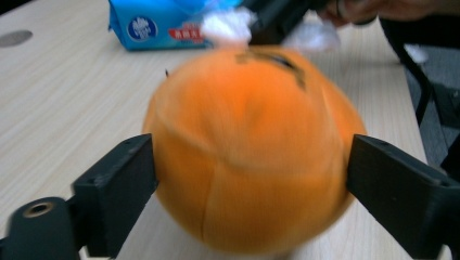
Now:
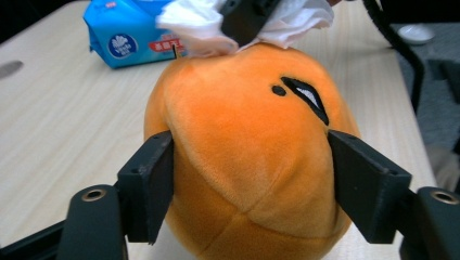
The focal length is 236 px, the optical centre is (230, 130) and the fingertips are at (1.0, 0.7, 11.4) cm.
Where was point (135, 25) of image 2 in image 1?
[159, 10]
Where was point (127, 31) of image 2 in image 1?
[150, 15]
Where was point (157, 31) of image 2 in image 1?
[180, 19]
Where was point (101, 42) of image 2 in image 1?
[121, 23]
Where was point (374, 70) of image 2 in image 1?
[384, 82]
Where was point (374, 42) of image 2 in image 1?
[385, 56]
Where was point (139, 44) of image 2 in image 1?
[159, 30]
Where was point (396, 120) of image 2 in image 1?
[402, 131]
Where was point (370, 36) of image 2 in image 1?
[381, 48]
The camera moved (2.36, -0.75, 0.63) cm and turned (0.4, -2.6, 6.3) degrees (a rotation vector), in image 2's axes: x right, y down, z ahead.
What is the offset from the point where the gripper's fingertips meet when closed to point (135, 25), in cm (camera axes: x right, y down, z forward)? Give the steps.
In image 1: (159, 10)
Lens distortion: small
Without the rotation = (159, 10) rotated by (-0.4, 2.6, -6.3) degrees = (158, 21)
Disparity in x = 158 - 135 = 23 px
Pixels from centre = 158 - 230 = -72 px
Depth = (focal length · move right - pixels from centre · move ahead) / disparity = (236 · 2.36 - (-72) · 0.63) / 23 = (556.96 - (-45.36)) / 23 = 602.32 / 23 = 26.2 cm
Right of the camera = (x - centre x) · depth / focal length = (135 - 230) · 26.2 / 236 = -10.5 cm
Down from the camera = (y - centre y) · depth / focal length = (25 - 130) · 26.2 / 236 = -11.7 cm
From the fingertips = (right, down, depth) - fingertips = (-10.5, -11.7, 26.2) - (1.0, 0.7, 11.4) = (-11.5, -12.4, 14.8) cm
Between the fingers? no
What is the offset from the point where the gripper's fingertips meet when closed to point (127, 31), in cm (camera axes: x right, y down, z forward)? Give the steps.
In image 1: (150, 15)
Lens distortion: small
Without the rotation = (150, 15) rotated by (-0.4, 2.6, -6.3) degrees = (150, 27)
Disparity in x = 150 - 127 = 23 px
Pixels from centre = 150 - 230 = -80 px
Depth = (focal length · move right - pixels from centre · move ahead) / disparity = (236 · 2.36 - (-80) · 0.63) / 23 = (556.96 - (-50.4)) / 23 = 607.36 / 23 = 26.4 cm
Right of the camera = (x - centre x) · depth / focal length = (127 - 230) · 26.4 / 236 = -11.5 cm
Down from the camera = (y - centre y) · depth / focal length = (31 - 130) · 26.4 / 236 = -11.1 cm
From the fingertips = (right, down, depth) - fingertips = (-11.5, -11.1, 26.4) - (1.0, 0.7, 11.4) = (-12.5, -11.8, 15.0) cm
Between the fingers? no
